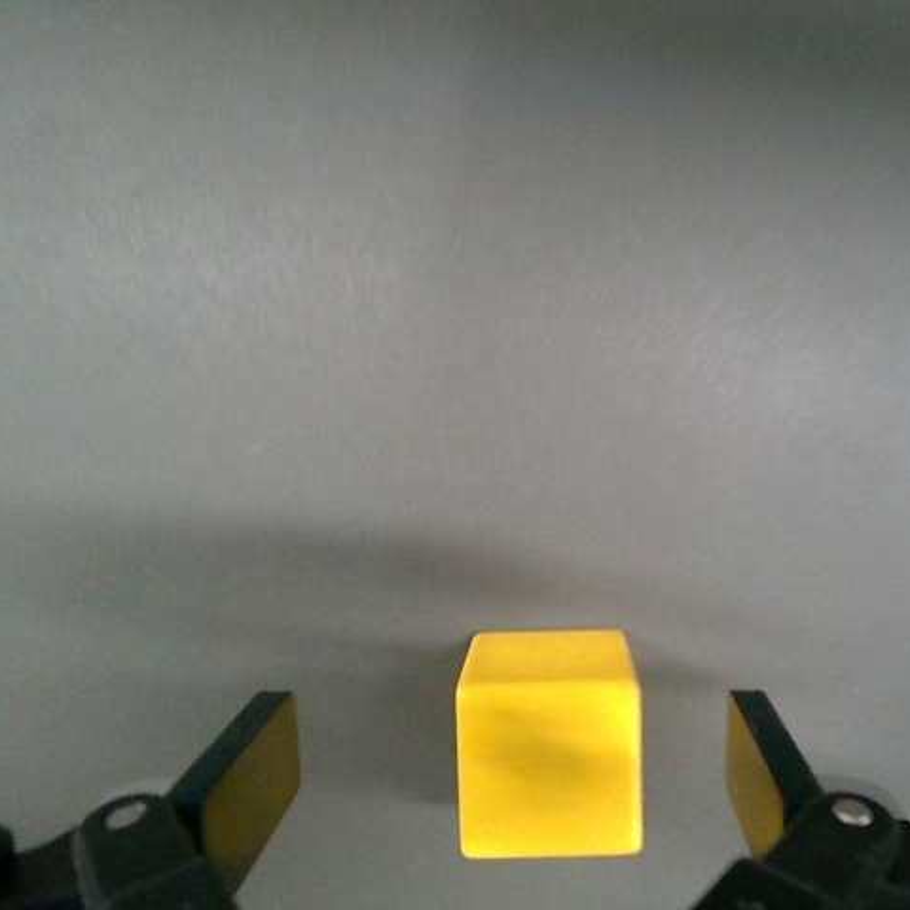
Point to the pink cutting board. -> no pink cutting board in view
